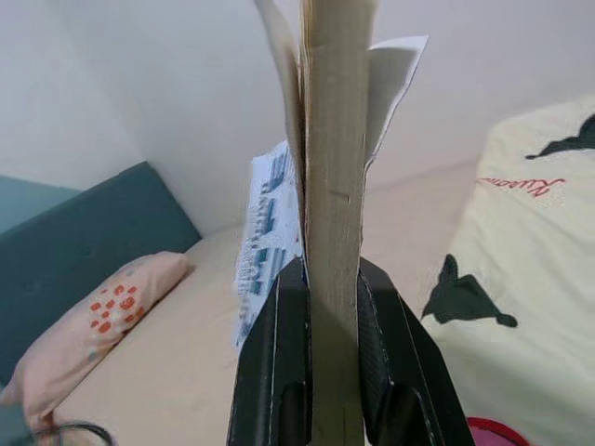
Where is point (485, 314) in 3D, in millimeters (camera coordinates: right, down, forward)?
(216, 111, 436)

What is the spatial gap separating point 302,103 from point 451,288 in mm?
492

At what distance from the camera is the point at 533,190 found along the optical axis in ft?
2.195

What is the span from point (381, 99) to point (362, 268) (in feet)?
0.130

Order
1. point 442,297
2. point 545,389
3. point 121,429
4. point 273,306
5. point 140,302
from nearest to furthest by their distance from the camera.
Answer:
point 273,306 < point 545,389 < point 442,297 < point 121,429 < point 140,302

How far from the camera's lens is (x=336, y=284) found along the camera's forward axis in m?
0.081

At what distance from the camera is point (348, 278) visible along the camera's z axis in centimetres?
8.1

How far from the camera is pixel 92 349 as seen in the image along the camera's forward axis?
3.391ft

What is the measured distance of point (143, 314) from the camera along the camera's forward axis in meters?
1.207

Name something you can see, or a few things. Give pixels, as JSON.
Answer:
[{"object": "teal headboard", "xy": [85, 251]}]

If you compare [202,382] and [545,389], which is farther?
[202,382]

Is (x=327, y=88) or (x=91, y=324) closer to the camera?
(x=327, y=88)

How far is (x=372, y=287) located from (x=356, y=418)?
27mm

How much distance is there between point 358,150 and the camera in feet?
0.262

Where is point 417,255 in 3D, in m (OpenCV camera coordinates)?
(0.246, 0.076, 0.782)

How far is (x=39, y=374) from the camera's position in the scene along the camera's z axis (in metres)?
0.960

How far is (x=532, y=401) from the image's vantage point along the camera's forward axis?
317 millimetres

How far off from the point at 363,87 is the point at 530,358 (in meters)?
0.379
